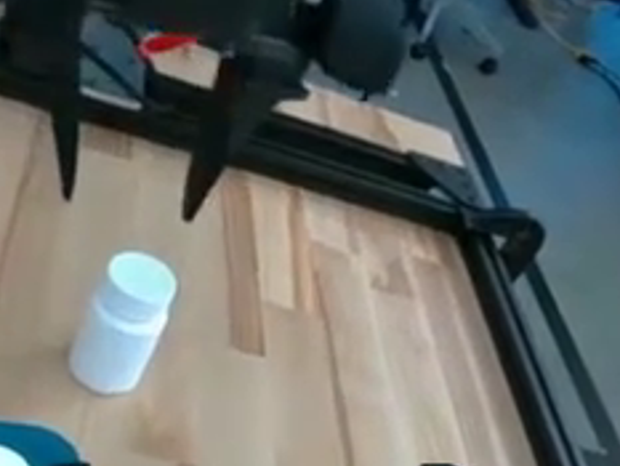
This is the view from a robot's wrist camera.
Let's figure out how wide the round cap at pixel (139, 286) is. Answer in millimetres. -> about 34 millimetres
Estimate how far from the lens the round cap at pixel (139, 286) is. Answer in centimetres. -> about 43 centimetres
